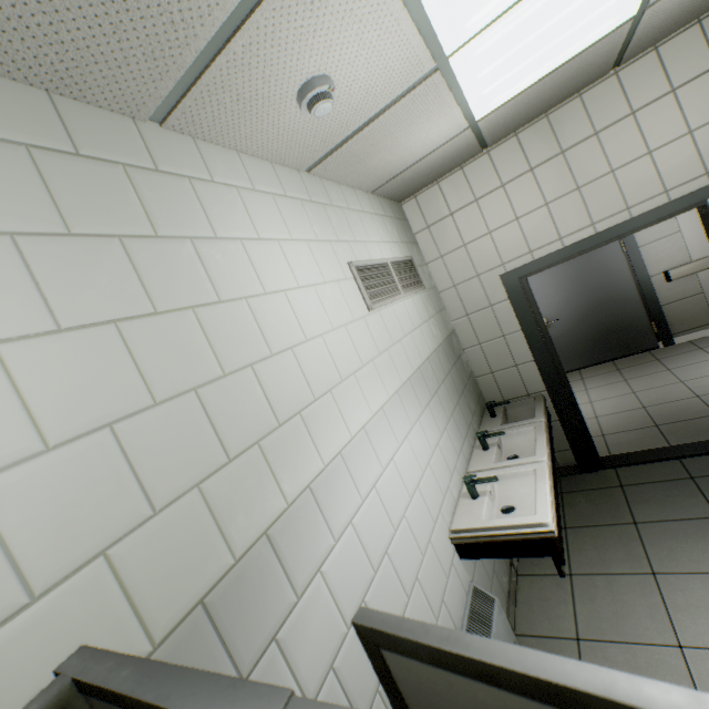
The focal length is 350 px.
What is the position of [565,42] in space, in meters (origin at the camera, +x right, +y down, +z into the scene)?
(1.20, -1.77, 2.01)

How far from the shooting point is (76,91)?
1047 millimetres

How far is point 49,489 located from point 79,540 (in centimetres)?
12

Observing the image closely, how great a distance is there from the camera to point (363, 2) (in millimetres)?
1184

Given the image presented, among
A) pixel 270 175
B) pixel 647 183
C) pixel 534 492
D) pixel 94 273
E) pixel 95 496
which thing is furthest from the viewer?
pixel 647 183

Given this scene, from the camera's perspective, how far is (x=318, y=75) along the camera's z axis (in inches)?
55.7

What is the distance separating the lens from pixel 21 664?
629 millimetres

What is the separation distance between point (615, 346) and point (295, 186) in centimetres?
614

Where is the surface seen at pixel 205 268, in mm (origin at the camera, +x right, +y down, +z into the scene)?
(-534, -307, 1270)

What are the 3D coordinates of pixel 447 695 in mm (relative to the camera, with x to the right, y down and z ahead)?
(114, 418, 435)

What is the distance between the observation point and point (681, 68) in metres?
2.59

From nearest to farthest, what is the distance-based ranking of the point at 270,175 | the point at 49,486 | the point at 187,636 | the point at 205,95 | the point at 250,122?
the point at 49,486 → the point at 187,636 → the point at 205,95 → the point at 250,122 → the point at 270,175

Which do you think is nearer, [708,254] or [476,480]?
[476,480]

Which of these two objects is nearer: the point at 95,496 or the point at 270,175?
the point at 95,496

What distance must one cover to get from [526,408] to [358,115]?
2.90 metres

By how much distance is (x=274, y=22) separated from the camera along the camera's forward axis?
1.11 metres

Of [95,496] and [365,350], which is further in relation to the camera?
[365,350]

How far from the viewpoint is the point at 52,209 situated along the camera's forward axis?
92cm

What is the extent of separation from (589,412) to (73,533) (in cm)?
543

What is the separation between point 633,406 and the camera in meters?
4.39

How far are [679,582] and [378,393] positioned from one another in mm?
2297

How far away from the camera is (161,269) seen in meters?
1.12

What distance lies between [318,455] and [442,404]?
1.57 m
